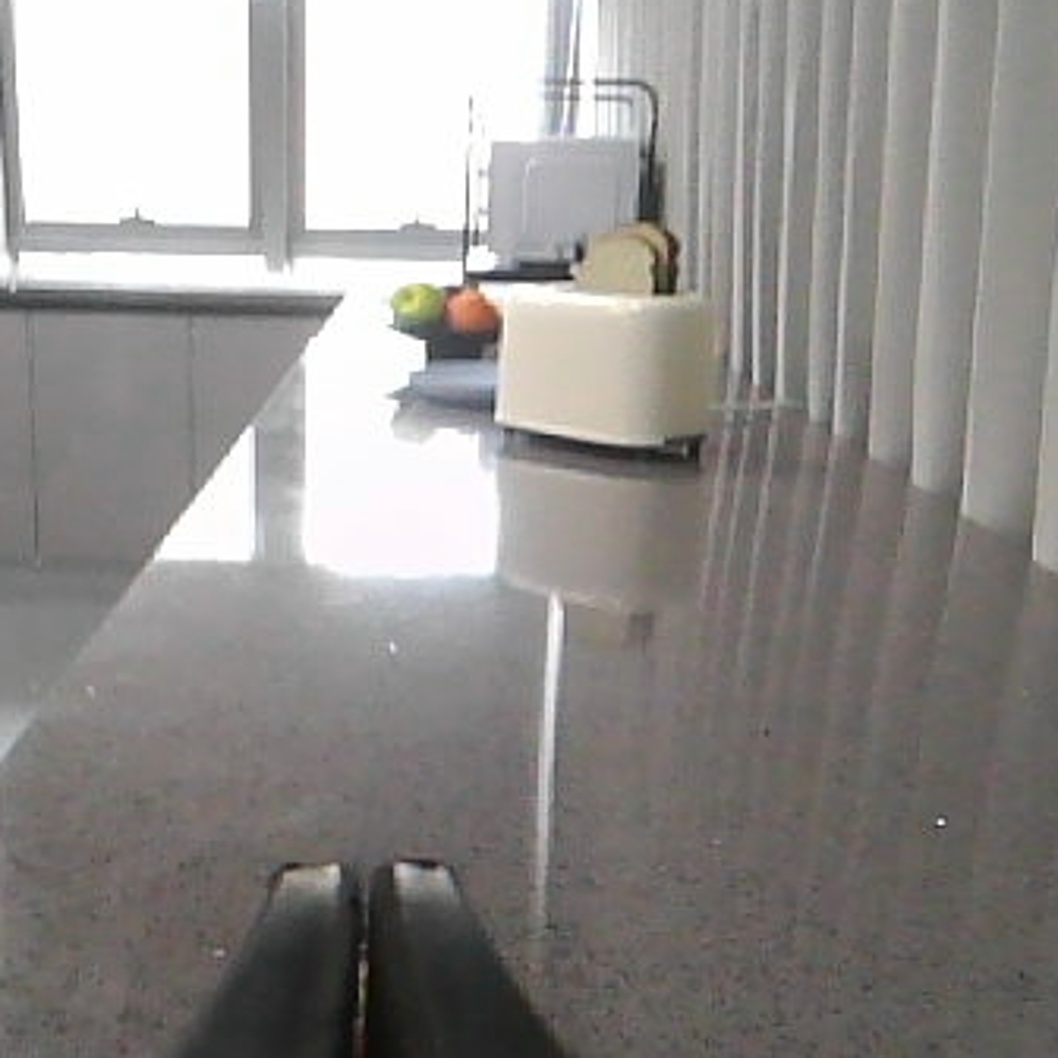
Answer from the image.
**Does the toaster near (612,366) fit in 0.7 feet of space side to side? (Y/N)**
Y

